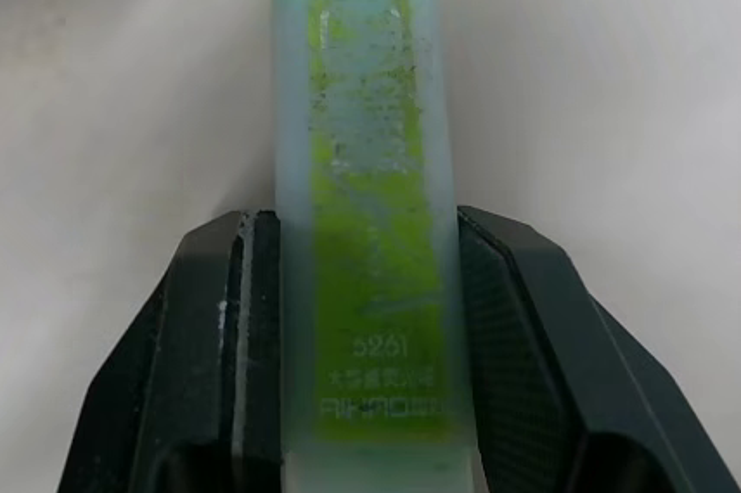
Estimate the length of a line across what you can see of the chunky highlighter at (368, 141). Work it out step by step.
Actual span ≈ 2.1 cm
Edges: (278, 144), (447, 139)
Apparent span = √((447 - 278)² + (144 - 139)²) = 169 px
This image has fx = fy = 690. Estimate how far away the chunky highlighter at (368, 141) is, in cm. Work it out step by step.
Depth = focal length · actual span / apparent span = 690 · 2.1 / 169 = 8.6 cm
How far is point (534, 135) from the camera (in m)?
0.103
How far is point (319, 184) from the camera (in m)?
0.085
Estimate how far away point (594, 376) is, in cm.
6.1
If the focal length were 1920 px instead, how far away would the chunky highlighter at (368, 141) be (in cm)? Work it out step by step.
Depth = focal length · actual span / apparent span = 1920 · 2.1 / 169 = 23.9 cm
